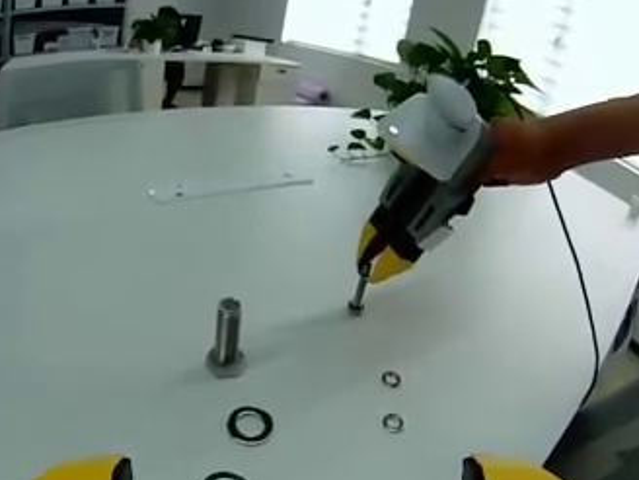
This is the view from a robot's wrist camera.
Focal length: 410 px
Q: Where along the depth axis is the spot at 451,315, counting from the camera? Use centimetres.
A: 47.8
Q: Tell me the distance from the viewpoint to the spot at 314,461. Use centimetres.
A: 27.2
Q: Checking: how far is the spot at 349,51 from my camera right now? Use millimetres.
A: 3630
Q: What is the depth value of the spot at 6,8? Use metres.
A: 2.881
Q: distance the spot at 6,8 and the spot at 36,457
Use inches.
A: 190.0
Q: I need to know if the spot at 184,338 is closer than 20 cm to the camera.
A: no
